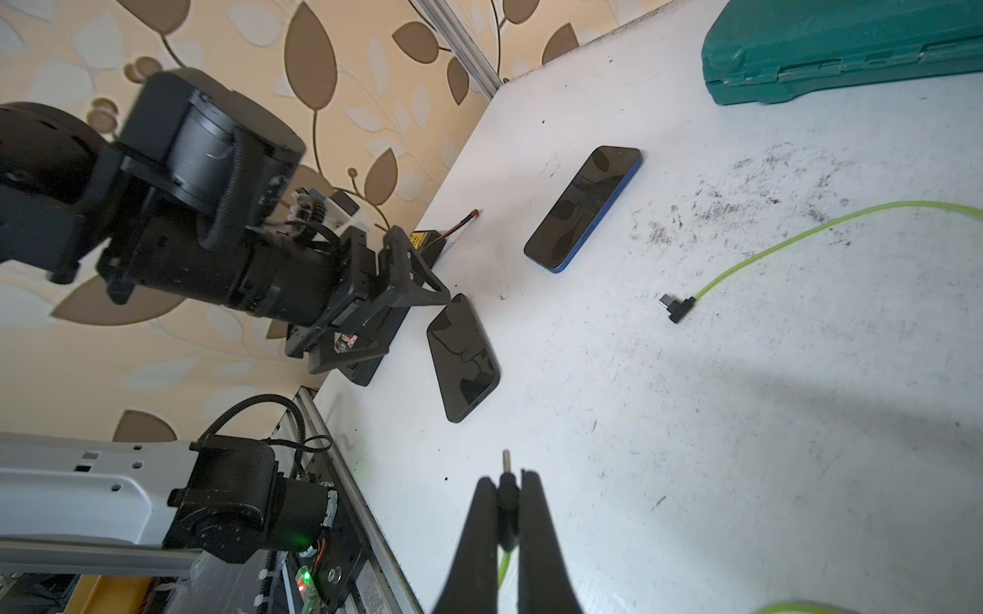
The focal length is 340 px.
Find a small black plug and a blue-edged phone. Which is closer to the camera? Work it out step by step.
Small black plug: at (677, 308), depth ≈ 25.1 cm
Blue-edged phone: at (602, 177), depth ≈ 36.7 cm
Depths: 25.1 < 36.7
Closer to the camera: small black plug
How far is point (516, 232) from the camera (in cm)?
43.8
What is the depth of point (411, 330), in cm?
49.2
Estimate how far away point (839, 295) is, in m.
0.198
